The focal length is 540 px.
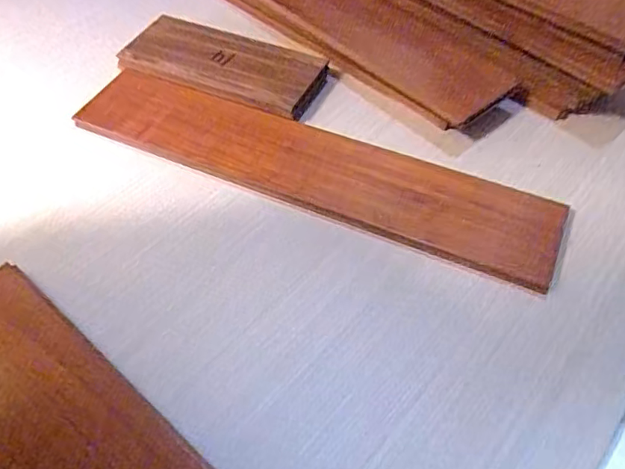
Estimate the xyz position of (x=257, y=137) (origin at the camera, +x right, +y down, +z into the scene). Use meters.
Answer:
(-0.077, -0.137, 0.756)

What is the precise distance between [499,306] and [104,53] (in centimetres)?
99.3

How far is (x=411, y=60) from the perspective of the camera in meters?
1.016

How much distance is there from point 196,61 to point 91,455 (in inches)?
23.34

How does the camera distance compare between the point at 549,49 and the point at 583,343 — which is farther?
the point at 549,49

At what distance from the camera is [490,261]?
2.039 feet

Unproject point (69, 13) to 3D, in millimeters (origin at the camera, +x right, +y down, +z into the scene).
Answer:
(-533, -483, 1169)

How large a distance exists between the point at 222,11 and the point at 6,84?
1.570 feet

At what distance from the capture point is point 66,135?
1140 millimetres

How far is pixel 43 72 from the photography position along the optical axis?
113.2 centimetres

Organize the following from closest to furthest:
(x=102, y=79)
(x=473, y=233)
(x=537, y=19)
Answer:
1. (x=473, y=233)
2. (x=537, y=19)
3. (x=102, y=79)

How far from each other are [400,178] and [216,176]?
0.799 ft

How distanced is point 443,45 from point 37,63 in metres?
0.839

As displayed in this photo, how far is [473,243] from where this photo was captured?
635mm

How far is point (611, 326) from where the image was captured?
57.2 centimetres

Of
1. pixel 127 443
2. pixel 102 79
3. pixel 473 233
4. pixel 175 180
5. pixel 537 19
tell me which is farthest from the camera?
pixel 102 79

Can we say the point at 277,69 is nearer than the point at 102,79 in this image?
Yes

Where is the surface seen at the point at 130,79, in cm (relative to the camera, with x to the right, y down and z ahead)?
(-28.3, -24.0, 83.1)

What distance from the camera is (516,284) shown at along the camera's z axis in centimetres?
60.1

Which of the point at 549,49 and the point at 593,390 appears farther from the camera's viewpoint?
the point at 549,49

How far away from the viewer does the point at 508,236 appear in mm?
640

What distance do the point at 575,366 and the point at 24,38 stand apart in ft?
3.937

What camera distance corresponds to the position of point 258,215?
2.203 feet
